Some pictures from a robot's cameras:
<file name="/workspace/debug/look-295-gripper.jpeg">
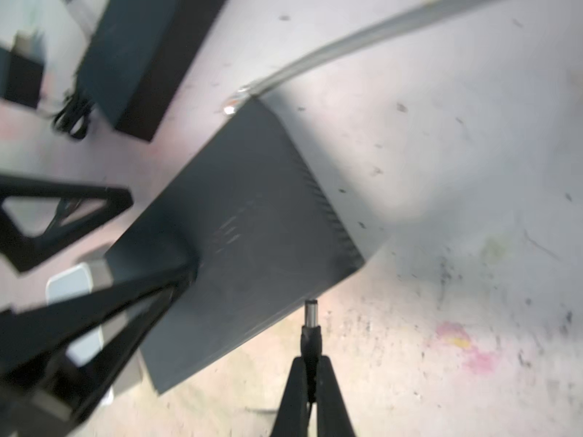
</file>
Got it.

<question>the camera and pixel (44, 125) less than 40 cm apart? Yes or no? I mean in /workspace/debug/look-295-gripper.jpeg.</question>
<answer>yes</answer>
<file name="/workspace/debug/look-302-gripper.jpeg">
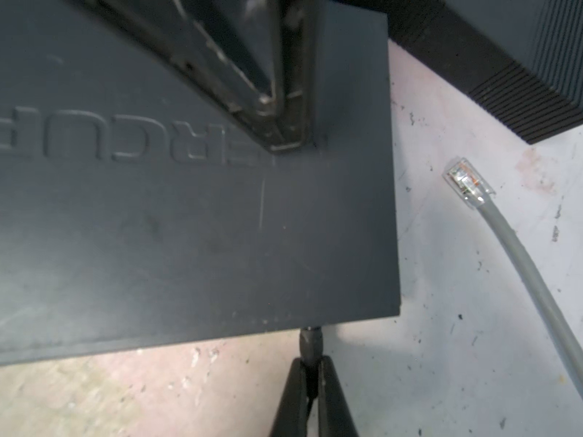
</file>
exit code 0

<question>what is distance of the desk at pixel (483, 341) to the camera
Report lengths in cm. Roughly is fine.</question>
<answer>12 cm</answer>
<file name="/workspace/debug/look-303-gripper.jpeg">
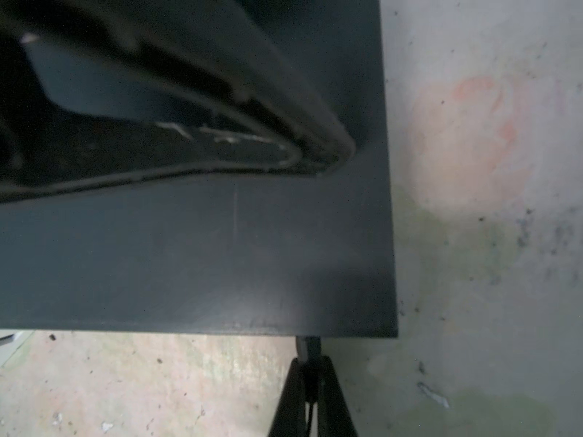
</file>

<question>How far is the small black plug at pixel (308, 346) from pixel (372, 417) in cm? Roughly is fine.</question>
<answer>4 cm</answer>
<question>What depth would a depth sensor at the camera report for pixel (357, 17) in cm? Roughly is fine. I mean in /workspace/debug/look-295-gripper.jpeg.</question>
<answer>14 cm</answer>
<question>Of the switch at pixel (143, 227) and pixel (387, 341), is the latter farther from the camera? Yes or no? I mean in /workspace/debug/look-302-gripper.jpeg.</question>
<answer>yes</answer>
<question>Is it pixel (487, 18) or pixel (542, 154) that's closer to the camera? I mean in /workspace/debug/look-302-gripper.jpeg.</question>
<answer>pixel (487, 18)</answer>
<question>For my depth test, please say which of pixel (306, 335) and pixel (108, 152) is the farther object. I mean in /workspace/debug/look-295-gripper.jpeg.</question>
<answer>pixel (108, 152)</answer>
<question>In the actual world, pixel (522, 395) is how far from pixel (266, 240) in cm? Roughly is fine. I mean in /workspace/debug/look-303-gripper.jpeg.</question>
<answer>10 cm</answer>
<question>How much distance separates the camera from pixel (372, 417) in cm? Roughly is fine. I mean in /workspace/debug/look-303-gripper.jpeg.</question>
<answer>9 cm</answer>
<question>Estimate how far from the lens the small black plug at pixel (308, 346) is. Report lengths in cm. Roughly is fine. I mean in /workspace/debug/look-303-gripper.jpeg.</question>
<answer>9 cm</answer>
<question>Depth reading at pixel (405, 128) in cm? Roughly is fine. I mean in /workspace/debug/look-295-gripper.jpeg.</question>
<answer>13 cm</answer>
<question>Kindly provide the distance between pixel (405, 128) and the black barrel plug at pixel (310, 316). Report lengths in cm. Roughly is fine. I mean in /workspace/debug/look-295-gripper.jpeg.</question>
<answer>10 cm</answer>
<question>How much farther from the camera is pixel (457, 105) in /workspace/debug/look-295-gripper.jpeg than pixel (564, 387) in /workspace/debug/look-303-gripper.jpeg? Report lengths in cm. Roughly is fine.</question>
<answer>4 cm</answer>
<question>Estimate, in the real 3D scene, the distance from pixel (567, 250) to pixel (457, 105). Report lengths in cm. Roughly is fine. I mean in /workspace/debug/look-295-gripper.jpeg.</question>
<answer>8 cm</answer>
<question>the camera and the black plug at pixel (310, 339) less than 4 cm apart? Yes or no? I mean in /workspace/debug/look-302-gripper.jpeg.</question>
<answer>no</answer>
